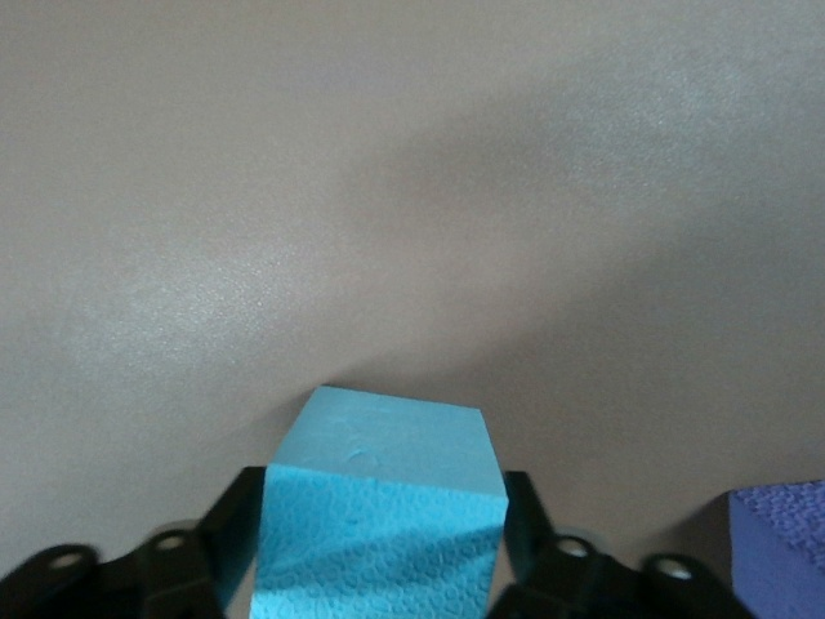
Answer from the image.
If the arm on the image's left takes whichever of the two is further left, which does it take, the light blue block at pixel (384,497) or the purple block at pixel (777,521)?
the light blue block
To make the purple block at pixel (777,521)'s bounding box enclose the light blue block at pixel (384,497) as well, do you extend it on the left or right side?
left
